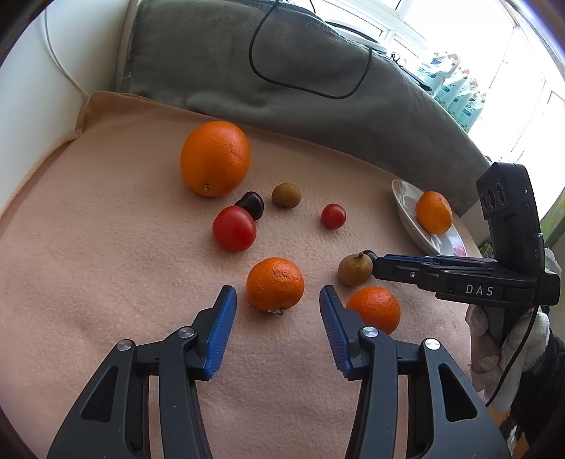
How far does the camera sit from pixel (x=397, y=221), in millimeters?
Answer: 281 millimeters
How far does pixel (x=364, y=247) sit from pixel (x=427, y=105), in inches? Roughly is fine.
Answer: 11 inches
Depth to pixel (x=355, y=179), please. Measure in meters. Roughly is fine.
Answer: 0.31 meters
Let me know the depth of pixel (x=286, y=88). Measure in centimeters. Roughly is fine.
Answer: 25 centimeters
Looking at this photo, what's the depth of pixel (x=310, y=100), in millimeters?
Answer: 255 millimeters
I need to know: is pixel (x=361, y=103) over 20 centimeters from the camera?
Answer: yes
